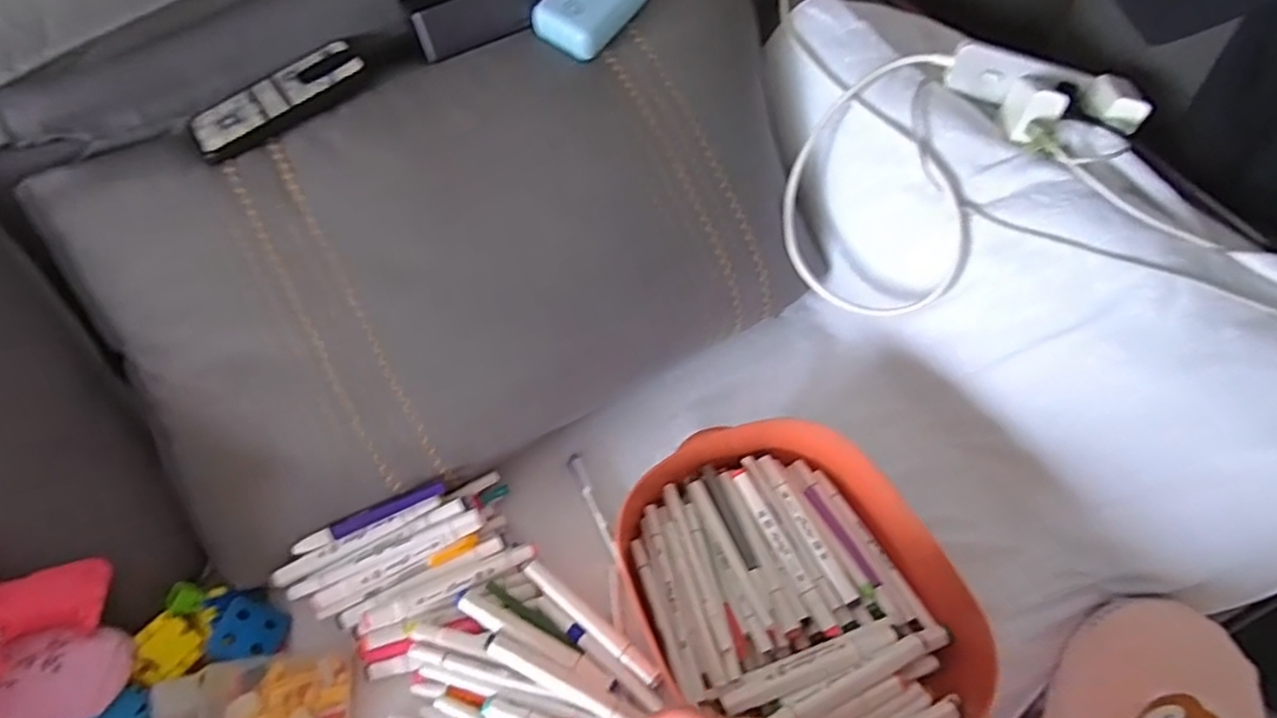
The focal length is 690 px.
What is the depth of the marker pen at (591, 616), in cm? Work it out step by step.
Edge pixels: (526, 563), (659, 682)
Actual span parallel to the image plane ≈ 14.9 cm
Apparent span = √((659 - 526)² + (682 - 563)²) = 178 px
Distance = focal length × actual span / apparent span = 690 × 14.9 / 178 = 57.8 cm
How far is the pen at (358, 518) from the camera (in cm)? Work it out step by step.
Edge pixels: (290, 552), (445, 485)
Actual span parallel to the image plane ≈ 14.4 cm
Apparent span = √((445 - 290)² + (552 - 485)²) = 169 px
Distance = focal length × actual span / apparent span = 690 × 14.4 / 169 = 58.8 cm
